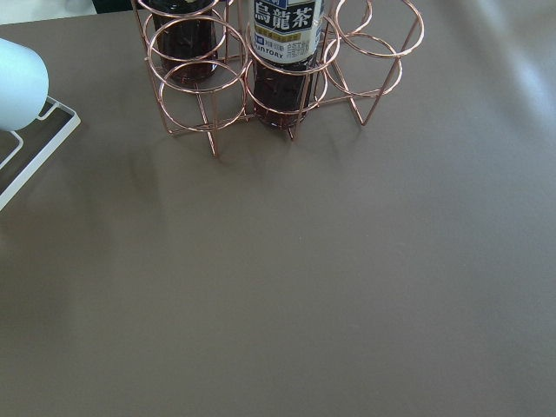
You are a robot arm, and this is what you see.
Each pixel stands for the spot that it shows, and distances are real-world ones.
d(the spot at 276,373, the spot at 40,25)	48.3 cm.
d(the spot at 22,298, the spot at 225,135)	25.4 cm.
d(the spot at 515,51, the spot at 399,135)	22.9 cm.
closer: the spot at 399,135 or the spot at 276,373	The spot at 276,373.
